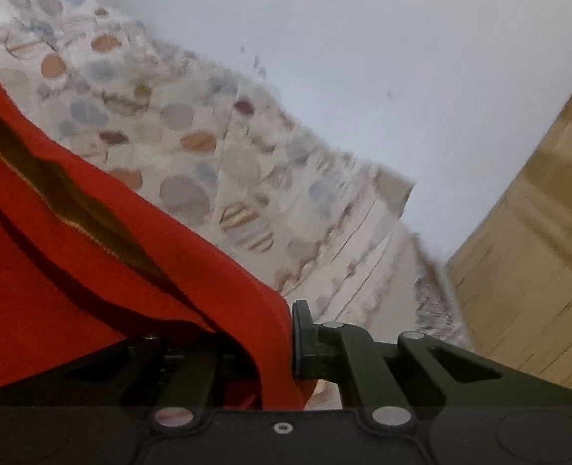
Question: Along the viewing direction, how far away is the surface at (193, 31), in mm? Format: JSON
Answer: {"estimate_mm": 1410}

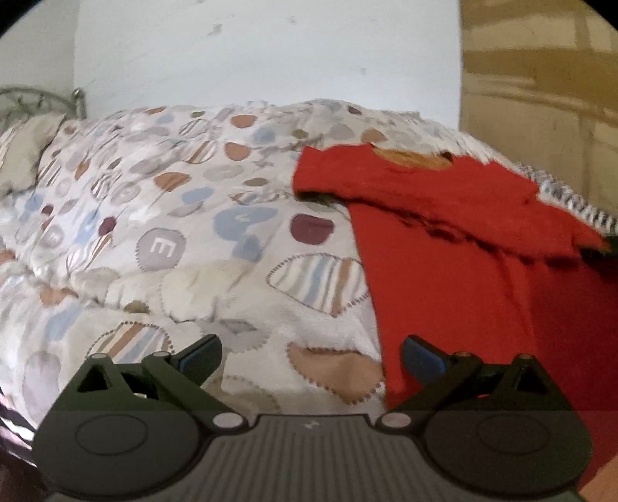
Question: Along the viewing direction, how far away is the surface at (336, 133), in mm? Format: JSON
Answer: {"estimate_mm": 590}

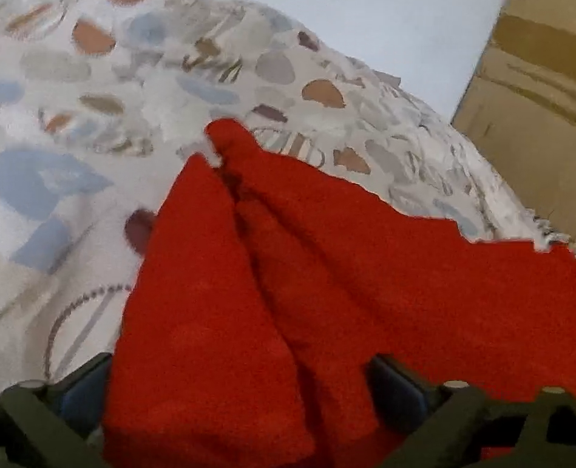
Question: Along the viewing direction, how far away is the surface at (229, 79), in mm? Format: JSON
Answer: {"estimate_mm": 503}

